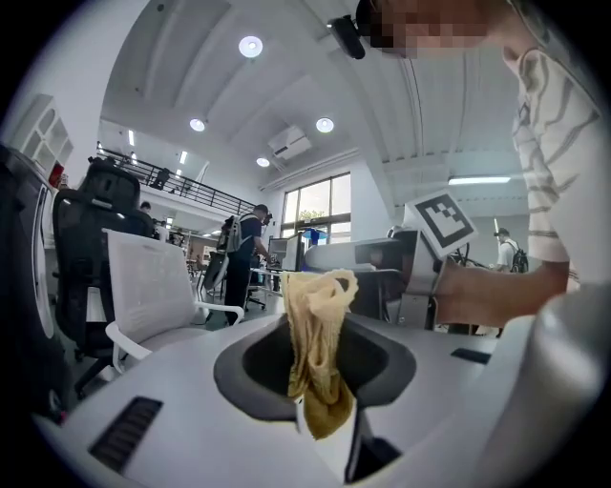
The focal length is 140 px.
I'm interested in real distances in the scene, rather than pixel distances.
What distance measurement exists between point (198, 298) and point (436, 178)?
5356 millimetres

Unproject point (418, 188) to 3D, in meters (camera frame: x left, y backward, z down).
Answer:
(-2.324, -2.491, -1.136)

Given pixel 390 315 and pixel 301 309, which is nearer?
pixel 301 309

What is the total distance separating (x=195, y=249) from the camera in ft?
15.444

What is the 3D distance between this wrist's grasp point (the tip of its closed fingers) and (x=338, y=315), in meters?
0.033

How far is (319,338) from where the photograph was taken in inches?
3.19

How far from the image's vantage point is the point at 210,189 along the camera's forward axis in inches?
192.99

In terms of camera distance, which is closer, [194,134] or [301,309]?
[301,309]

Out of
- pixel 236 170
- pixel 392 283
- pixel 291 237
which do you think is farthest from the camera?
pixel 236 170

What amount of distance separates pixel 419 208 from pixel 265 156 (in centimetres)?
680.3

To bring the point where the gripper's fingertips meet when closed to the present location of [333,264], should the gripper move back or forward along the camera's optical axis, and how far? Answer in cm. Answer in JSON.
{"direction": "forward", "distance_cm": 4.1}

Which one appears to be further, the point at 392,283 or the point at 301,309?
the point at 392,283

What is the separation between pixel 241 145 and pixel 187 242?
430.8 centimetres

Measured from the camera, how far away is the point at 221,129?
4119 millimetres

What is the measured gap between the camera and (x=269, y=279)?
7.719 feet

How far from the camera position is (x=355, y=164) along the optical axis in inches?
179.92

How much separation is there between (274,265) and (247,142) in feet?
18.203

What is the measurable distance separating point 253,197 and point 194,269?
13.286ft

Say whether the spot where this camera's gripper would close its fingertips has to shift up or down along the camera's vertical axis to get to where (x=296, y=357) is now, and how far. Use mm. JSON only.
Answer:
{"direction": "down", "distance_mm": 25}

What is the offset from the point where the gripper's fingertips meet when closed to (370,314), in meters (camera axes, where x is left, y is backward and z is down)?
(-0.074, -0.058, 0.041)

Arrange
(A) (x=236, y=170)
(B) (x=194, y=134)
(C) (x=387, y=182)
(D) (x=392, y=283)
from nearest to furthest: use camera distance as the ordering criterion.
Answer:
(D) (x=392, y=283) → (C) (x=387, y=182) → (B) (x=194, y=134) → (A) (x=236, y=170)

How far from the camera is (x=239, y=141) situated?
4755 millimetres

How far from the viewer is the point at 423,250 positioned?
114mm

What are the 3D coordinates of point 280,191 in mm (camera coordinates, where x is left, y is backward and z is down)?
(1306, -6573, -2435)

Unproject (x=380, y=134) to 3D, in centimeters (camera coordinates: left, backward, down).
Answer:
(-95.5, -152.2, -141.7)

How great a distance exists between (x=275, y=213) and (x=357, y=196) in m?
3.742

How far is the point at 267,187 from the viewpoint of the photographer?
6438 millimetres
